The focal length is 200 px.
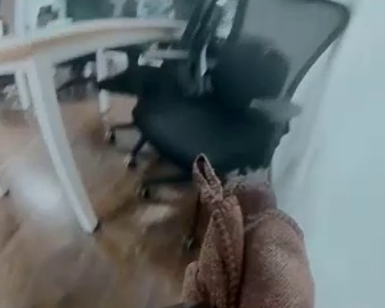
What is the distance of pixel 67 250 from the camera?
70.6 cm

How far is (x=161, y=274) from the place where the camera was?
67.1 cm

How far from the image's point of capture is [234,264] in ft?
0.28

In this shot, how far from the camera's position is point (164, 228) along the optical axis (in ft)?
2.75

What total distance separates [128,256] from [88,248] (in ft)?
0.55

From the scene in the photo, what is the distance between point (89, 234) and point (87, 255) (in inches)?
3.78

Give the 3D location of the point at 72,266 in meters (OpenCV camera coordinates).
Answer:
(-0.477, 0.383, 0.657)

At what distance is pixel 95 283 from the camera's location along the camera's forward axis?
615mm

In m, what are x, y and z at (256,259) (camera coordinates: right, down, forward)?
(0.030, 0.050, 0.083)

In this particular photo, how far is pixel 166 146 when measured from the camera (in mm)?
662

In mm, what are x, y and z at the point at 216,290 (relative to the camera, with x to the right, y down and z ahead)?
(9, 66, 83)

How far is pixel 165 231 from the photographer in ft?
2.71

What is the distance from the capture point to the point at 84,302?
0.56 metres

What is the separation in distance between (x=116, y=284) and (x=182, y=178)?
53.3 centimetres

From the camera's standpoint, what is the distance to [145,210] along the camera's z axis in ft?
2.97
